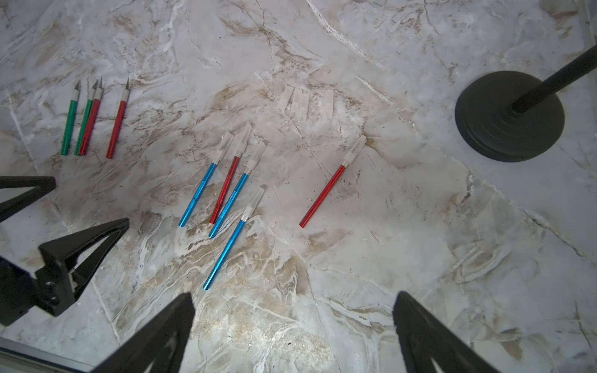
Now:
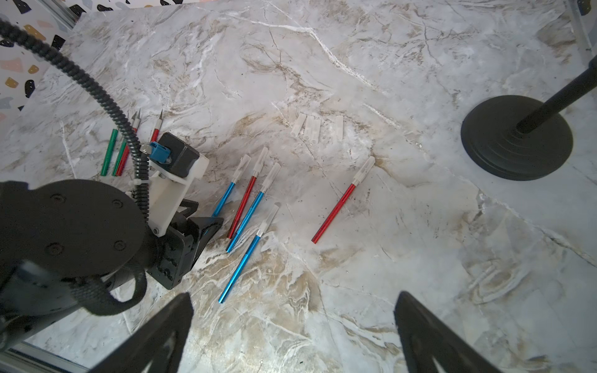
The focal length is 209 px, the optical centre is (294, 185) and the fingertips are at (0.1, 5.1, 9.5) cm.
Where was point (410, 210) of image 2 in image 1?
[400, 192]
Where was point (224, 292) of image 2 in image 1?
[209, 278]
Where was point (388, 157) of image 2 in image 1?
[380, 137]
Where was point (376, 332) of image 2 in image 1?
[362, 313]
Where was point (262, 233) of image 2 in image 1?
[247, 217]
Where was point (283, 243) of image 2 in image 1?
[270, 227]
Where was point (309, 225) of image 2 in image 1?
[297, 208]
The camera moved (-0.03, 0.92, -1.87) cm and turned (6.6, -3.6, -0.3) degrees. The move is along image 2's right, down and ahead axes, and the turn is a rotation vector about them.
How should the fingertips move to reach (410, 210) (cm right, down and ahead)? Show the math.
In image 1: (400, 192)
Lens distortion: small
Without the rotation = (400, 192) rotated by (-6.6, 3.6, 0.3) degrees = (418, 218)
Shift in x = 418 - 410 = 8 px, too small to triangulate
Estimated depth ≈ 27.7 cm
Right of the camera ≈ 15.5 cm
Down from the camera ≈ 3.1 cm
Offset = (right, down, depth) - fingertips = (15.5, 3.1, 27.7) - (0.1, 5.1, 9.5) = (15.4, -2.0, 18.2) cm
If I closed now, would that point be between the fingertips? no
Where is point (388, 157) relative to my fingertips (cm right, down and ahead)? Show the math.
In image 1: (380, 137)
Lens distortion: small
Without the rotation = (380, 137) rotated by (-6.6, 3.6, 0.3) degrees = (394, 161)
Shift in x = 394 - 388 = 6 px, too small to triangulate
Estimated depth ≈ 30.6 cm
Right of the camera ≈ 13.9 cm
Down from the camera ≈ -3.8 cm
Offset = (right, down, depth) - fingertips = (13.9, -3.8, 30.6) - (0.1, 5.1, 9.5) = (13.8, -8.9, 21.1) cm
If I closed now, would that point be between the fingertips? no
